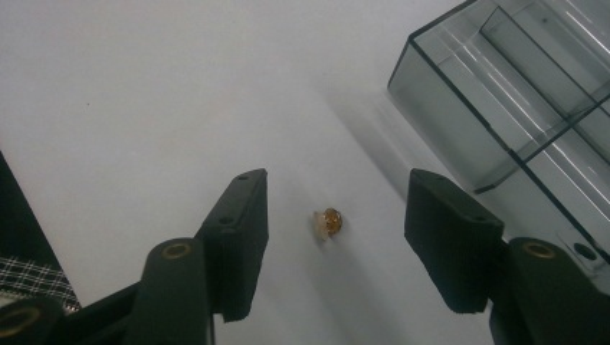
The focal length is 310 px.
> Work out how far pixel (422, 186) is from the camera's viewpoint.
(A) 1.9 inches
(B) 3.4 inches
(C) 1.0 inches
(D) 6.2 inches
(B)
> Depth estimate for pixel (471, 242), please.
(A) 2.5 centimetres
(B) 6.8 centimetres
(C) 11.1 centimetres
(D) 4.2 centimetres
(B)
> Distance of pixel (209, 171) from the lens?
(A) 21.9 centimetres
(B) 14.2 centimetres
(B)
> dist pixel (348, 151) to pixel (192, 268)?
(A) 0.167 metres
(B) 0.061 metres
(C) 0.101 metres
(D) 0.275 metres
(C)
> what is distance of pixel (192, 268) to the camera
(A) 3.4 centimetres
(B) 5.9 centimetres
(B)
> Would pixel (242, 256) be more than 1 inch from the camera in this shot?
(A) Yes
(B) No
(A)
